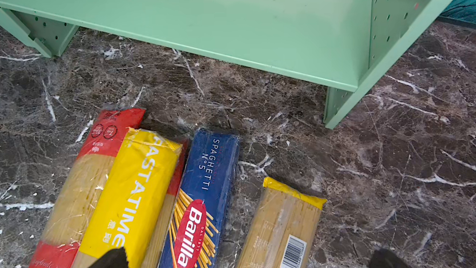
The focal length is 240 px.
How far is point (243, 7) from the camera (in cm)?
33.0
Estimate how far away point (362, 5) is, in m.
0.339
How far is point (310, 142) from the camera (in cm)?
39.5
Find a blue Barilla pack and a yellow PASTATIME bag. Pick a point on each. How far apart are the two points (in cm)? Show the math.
Blue Barilla pack: pixel (188, 259), depth ~ 28.7 cm
Yellow PASTATIME bag: pixel (125, 215), depth ~ 28.2 cm
Gap in the image plane ~ 8.7 cm
Depth gap = 28.7 - 28.2 = 0.5 cm
Straight-line distance = sqrt(gap in the image plane**2 + depth gap**2) = sqrt(8.7**2 + 0.5**2) = 8.7 cm
